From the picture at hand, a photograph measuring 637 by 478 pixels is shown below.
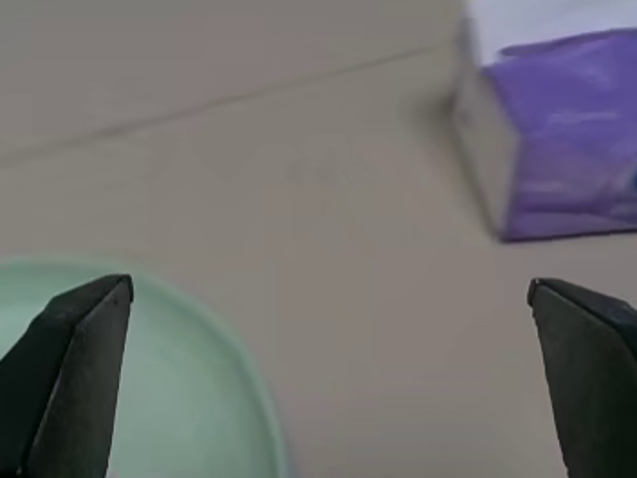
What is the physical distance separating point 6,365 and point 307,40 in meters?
0.39

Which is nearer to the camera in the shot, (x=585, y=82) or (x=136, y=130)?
(x=585, y=82)

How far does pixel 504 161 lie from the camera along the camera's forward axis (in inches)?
11.31

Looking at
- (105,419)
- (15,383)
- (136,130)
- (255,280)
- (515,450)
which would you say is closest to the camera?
(15,383)

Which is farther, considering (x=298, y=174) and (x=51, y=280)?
(x=298, y=174)

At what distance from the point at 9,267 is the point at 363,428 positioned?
148 mm

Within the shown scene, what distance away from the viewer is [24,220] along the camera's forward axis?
33.9 centimetres

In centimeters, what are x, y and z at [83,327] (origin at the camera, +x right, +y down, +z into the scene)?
(-3.3, 1.2, 9.7)

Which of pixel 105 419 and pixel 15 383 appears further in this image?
pixel 105 419

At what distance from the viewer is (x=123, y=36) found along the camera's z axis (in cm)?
46.8

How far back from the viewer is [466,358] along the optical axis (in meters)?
0.27

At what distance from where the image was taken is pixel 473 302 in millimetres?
287

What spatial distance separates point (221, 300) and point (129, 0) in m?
0.31

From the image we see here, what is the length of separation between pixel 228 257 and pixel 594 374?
226 mm

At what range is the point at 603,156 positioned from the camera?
0.27 metres

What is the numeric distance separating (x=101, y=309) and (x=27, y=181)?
285mm

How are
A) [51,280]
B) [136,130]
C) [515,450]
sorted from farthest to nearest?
[136,130] → [51,280] → [515,450]

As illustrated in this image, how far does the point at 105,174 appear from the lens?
1.186ft

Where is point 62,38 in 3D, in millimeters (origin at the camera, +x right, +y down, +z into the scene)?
(-176, -139, 472)

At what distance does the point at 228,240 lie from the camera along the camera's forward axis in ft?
1.05

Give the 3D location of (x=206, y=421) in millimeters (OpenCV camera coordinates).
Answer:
(-37, 60, 232)

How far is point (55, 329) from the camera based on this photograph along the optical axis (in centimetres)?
9.5

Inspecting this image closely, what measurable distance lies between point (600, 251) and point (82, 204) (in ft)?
0.79
